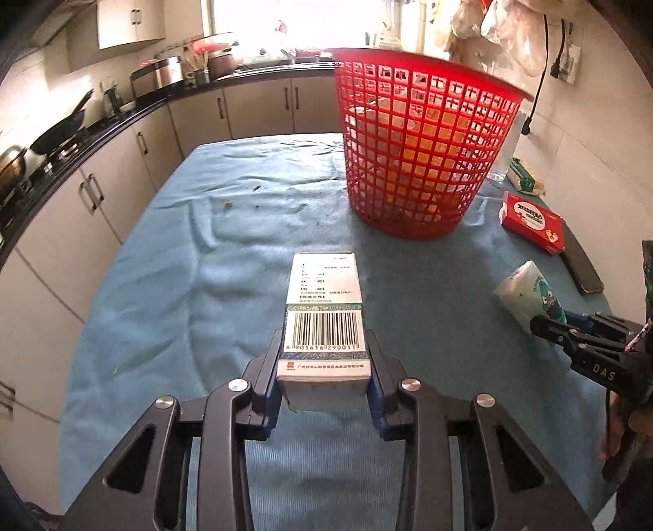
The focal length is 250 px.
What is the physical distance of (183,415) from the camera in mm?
65

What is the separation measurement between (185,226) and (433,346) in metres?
0.297

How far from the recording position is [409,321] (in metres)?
0.196

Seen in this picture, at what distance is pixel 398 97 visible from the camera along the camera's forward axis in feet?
0.460

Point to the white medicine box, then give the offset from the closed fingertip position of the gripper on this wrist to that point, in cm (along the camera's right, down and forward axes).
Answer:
[324,317], offset (0.0, -1.6, -2.6)

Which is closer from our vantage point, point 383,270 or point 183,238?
point 383,270

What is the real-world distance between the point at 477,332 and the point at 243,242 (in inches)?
9.58

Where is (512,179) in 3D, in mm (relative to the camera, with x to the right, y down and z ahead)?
(362, -179, 361)

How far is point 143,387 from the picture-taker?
0.148 m

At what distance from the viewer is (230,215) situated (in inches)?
11.06

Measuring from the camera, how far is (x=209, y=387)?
15.7cm

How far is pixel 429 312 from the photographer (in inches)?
7.95

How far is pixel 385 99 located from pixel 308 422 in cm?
23.3

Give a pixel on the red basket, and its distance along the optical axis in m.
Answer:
(419, 143), 0.165 m

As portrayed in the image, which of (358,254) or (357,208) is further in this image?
(357,208)

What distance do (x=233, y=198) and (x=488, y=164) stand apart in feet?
0.977

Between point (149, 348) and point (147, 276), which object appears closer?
point (149, 348)

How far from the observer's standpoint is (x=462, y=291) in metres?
0.215

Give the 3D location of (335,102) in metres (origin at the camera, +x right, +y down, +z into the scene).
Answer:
(0.052, -0.889, 1.096)
